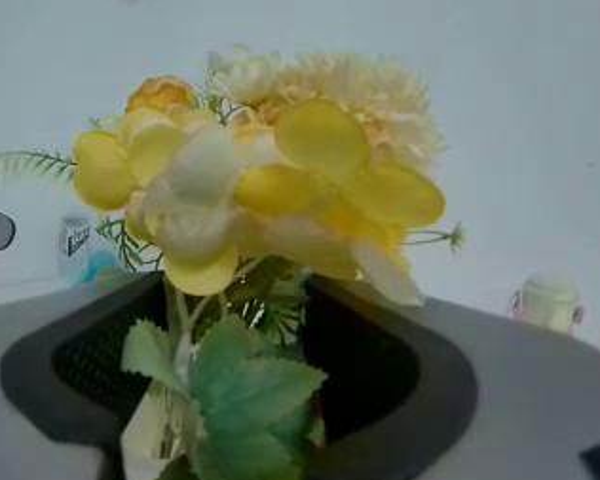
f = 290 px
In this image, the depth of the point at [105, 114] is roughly 58.7 cm.
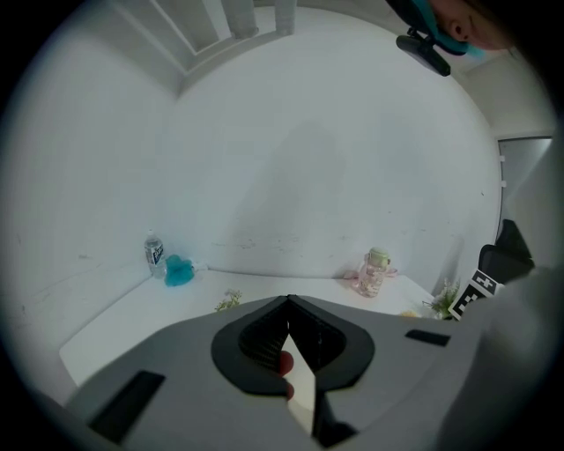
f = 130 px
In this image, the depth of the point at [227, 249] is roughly 52.9 cm.
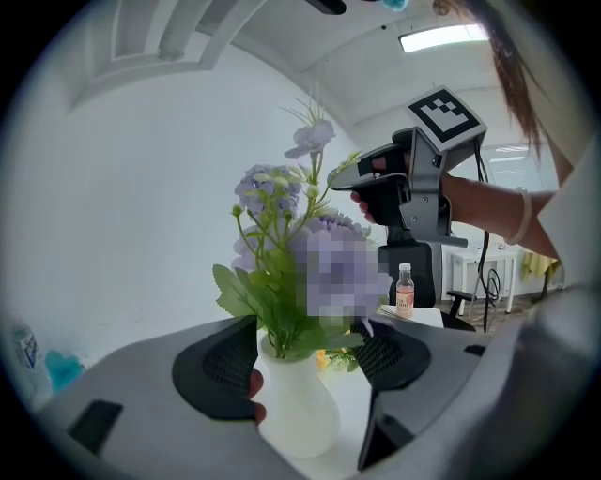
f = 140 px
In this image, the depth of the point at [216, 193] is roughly 44.6 cm.
